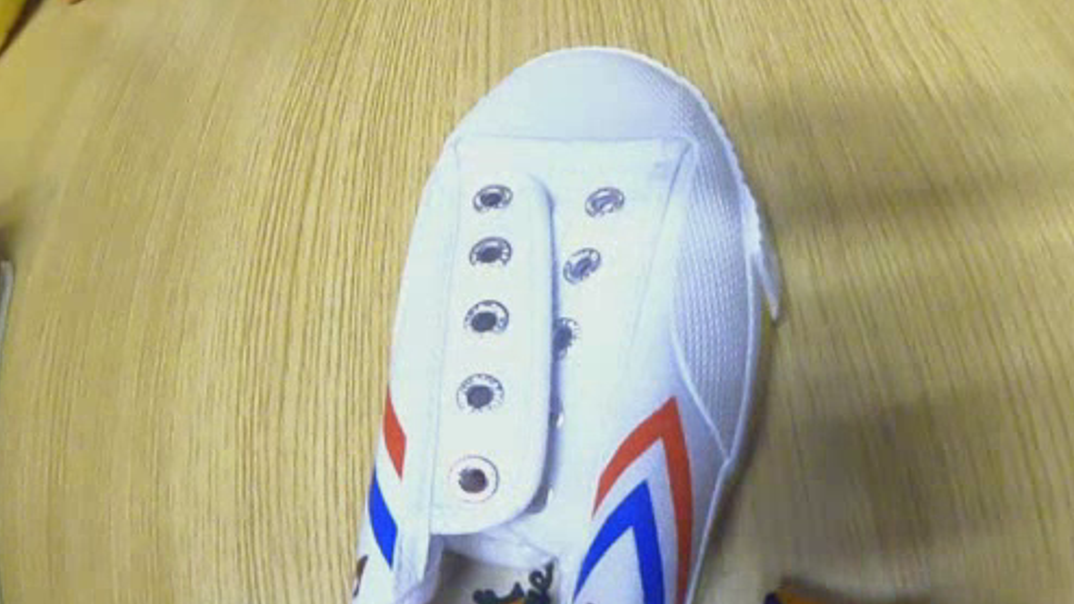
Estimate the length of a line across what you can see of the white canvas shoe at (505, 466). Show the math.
True size ≈ 7.1 cm
Edges: (376, 440), (726, 512)
Size in the image = √((726 - 376)² + (512 - 440)²) = 357 px
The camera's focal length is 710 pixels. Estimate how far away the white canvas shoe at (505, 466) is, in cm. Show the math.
Distance from the camera = focal length · true size / size in the image = 710 · 7.1 / 357 = 14.1 cm
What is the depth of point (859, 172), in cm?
20.4
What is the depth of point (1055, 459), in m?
0.160
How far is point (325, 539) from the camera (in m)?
0.184
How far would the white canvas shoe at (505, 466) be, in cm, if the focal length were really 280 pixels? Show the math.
Distance from the camera = focal length · true size / size in the image = 280 · 7.1 / 357 = 5.6 cm
